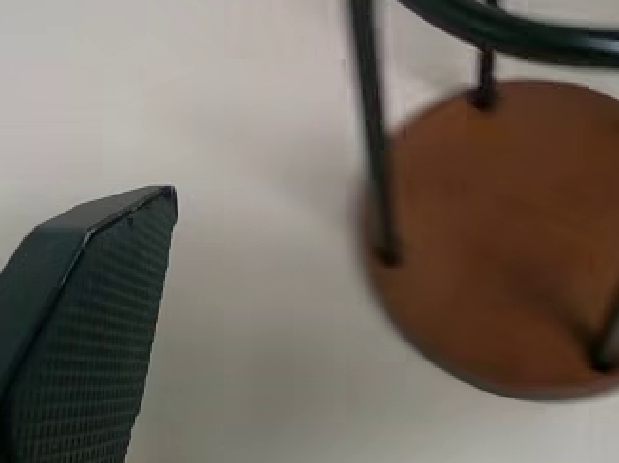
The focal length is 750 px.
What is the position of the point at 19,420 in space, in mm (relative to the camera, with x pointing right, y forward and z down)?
(-24, 64, 15)

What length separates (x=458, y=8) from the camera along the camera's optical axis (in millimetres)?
103

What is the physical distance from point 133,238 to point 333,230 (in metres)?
0.14

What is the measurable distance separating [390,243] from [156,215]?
114 millimetres

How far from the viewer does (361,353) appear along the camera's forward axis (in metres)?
0.21

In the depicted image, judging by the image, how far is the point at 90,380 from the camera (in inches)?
3.03

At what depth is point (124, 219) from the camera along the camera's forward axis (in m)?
0.09

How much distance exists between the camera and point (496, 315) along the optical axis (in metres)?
0.20

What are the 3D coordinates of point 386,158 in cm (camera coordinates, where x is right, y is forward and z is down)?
(1.8, 17.2, -1.7)

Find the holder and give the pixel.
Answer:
(538, 266)

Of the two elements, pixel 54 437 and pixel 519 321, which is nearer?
pixel 54 437

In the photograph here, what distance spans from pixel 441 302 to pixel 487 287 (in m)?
0.01

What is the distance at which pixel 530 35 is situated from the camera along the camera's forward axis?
101 millimetres

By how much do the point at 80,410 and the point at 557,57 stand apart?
0.08m

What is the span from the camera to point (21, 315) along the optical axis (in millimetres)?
68

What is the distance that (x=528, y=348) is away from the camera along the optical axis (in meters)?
0.20
